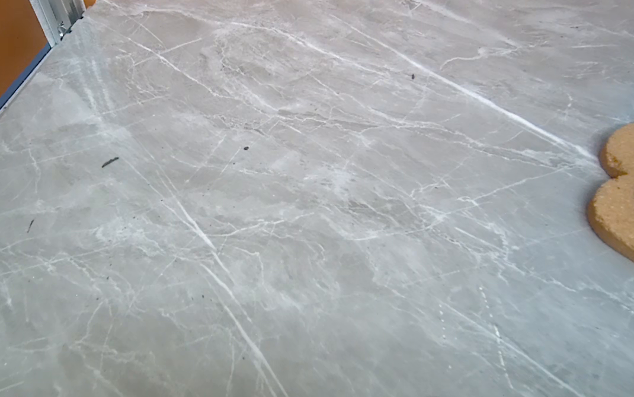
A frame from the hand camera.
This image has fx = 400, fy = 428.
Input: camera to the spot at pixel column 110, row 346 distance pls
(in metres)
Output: About 0.163 metres.
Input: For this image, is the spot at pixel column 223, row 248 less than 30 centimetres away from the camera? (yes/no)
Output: yes
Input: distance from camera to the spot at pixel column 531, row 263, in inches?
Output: I'd estimate 8.2 inches.
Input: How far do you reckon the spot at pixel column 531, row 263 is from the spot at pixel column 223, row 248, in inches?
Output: It comes to 5.7 inches.
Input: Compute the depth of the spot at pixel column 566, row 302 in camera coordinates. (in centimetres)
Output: It's 19.8 centimetres away.
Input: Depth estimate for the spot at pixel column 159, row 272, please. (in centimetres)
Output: 18.9 centimetres or so.
